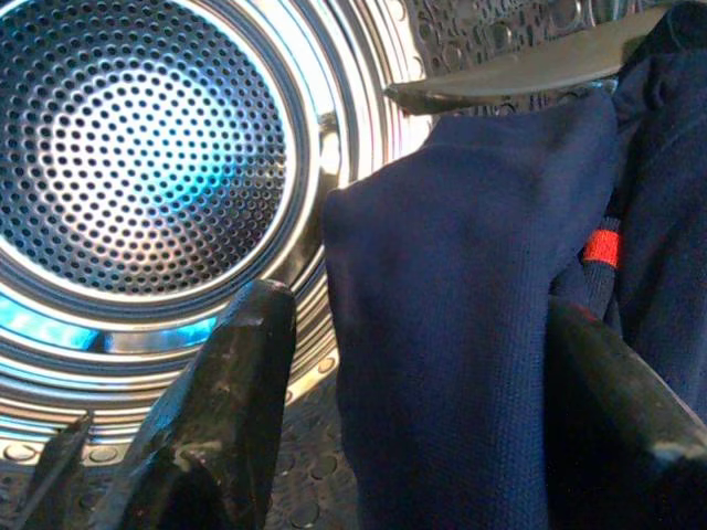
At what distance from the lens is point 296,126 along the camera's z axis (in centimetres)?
52.9

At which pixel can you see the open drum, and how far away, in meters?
(144, 144), 0.475 meters

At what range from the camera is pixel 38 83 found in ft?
1.389

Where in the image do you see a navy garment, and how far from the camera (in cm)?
(463, 331), 7.3 cm

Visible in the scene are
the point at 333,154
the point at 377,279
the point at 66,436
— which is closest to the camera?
the point at 377,279

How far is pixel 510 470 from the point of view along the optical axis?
0.206 feet

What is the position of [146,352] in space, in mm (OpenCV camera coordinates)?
(-231, 96, 495)

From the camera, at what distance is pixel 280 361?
75 mm

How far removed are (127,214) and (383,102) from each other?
309 millimetres

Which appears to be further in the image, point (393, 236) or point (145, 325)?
point (145, 325)

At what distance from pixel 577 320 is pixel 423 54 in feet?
1.554

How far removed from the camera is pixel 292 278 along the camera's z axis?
0.565 meters

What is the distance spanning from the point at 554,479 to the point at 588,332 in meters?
0.022

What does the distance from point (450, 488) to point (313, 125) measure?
51.0 centimetres

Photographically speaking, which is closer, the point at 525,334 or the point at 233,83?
the point at 525,334

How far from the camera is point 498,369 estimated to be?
0.068 m

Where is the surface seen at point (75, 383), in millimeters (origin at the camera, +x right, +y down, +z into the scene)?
(-283, 120, 454)

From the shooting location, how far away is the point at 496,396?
6.7 centimetres

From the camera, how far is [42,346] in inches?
17.53
